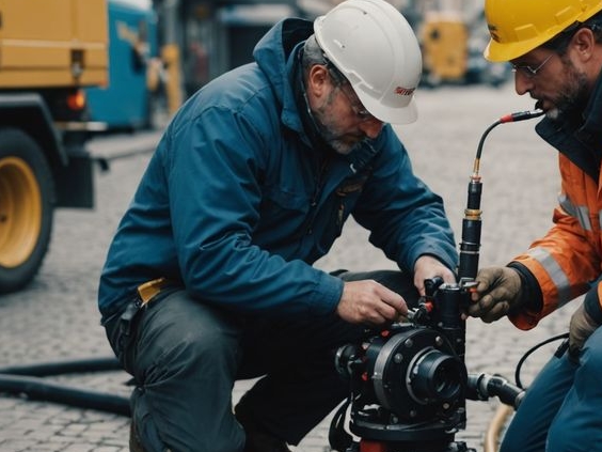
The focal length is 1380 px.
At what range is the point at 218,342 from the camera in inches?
147

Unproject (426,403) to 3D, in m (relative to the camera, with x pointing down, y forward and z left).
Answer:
(0.47, 3.67, -0.33)

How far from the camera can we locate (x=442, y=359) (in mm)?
3632

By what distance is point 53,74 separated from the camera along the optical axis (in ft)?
29.0

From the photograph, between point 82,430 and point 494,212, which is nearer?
point 82,430

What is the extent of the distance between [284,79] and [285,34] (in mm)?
257

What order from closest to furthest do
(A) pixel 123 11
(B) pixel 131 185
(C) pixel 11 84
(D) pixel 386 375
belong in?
1. (D) pixel 386 375
2. (C) pixel 11 84
3. (B) pixel 131 185
4. (A) pixel 123 11

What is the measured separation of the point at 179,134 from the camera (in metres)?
3.82

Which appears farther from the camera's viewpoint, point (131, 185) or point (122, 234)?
point (131, 185)

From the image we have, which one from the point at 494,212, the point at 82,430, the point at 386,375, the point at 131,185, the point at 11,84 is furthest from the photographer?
the point at 131,185

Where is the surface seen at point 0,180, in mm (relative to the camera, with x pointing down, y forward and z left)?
(-285, 8680, 1863)

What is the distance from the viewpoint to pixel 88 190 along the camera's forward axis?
942 cm

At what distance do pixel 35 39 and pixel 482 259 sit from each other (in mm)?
3237

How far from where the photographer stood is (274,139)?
153 inches

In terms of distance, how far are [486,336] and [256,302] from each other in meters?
3.36

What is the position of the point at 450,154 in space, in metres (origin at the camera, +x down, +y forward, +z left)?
(-1.00, 19.14, -2.09)

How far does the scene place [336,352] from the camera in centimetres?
388

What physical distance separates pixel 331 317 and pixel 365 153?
1.64 feet

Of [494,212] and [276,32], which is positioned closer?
[276,32]

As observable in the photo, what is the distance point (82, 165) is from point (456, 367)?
603 centimetres

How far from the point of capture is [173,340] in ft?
12.2

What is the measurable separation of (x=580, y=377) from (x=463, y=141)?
18.7 m

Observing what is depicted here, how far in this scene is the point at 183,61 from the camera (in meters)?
37.3
